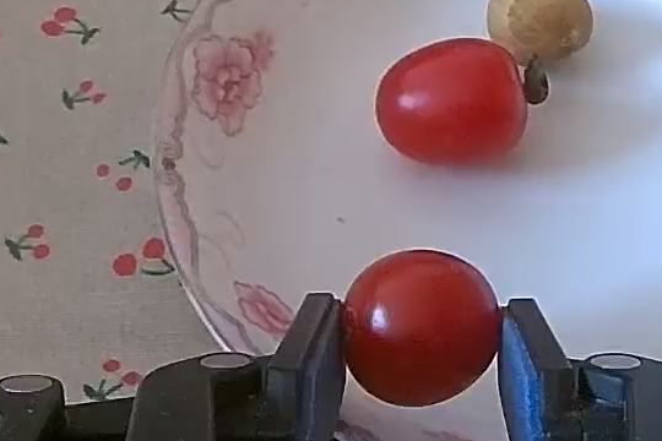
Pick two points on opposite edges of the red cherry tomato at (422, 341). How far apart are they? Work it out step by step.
Real size ≈ 2.5 cm
Edges: (422, 250), (422, 407)
Apparent size = 407 - 250 = 157 px
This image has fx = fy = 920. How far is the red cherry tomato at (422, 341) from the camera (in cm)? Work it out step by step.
Distance = focal length * real size / apparent size = 920 * 2.5 / 157 = 14.6 cm
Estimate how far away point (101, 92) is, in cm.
24.5
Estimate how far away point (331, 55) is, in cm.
24.3
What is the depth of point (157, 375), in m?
0.10
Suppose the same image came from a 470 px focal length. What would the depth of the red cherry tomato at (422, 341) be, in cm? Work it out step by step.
Distance = focal length * real size / apparent size = 470 * 2.5 / 157 = 7.5 cm
